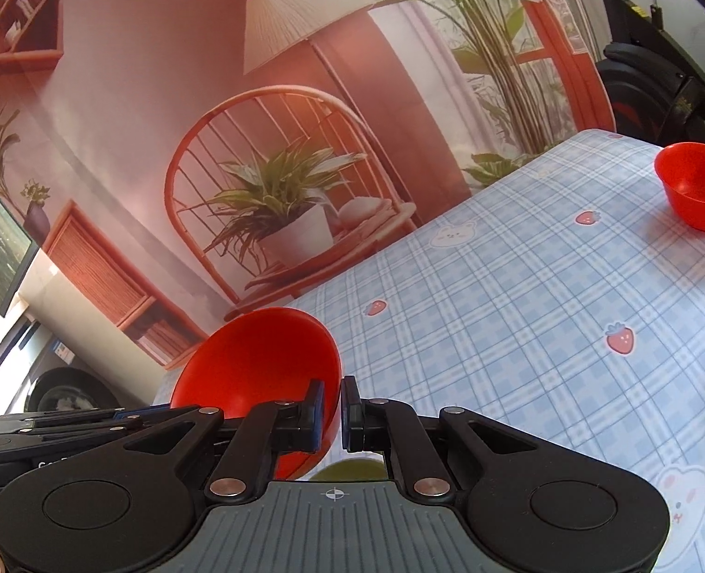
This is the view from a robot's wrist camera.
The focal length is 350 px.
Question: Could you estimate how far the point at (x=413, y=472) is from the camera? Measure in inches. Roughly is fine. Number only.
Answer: 2

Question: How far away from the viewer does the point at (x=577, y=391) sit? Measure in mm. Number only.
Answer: 208

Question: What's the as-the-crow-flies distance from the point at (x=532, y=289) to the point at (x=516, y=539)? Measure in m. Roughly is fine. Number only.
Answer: 0.30

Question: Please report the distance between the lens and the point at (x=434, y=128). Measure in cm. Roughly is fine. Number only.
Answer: 57

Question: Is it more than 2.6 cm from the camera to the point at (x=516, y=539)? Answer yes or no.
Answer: yes

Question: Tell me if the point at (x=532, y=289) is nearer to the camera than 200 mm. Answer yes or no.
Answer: no

